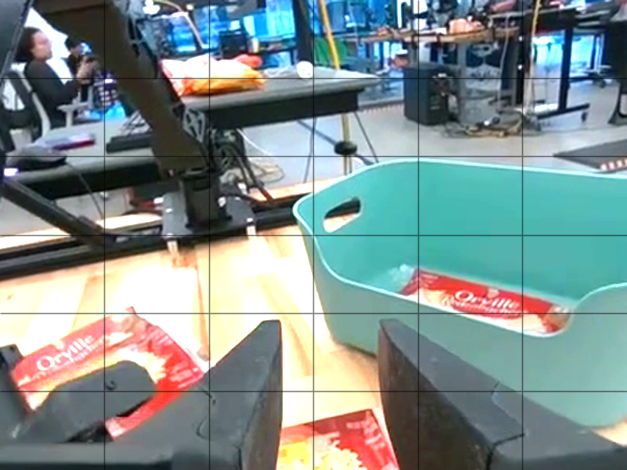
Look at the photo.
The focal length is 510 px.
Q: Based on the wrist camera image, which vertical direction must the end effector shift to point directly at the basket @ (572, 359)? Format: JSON {"estimate": "down"}
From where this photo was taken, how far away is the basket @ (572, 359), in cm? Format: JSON {"estimate_cm": 28.5}
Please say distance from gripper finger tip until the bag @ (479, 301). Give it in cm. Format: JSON {"estimate_cm": 36.0}
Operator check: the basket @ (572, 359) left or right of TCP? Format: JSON {"estimate": "right"}
